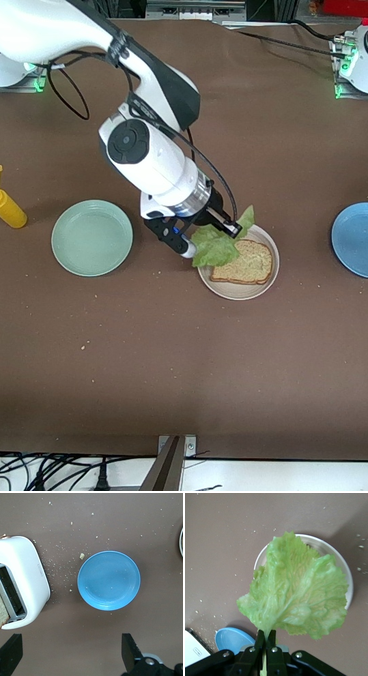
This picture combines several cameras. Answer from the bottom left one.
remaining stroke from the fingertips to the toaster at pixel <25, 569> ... 24.6 cm
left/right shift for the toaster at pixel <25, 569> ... left: 13.0 cm
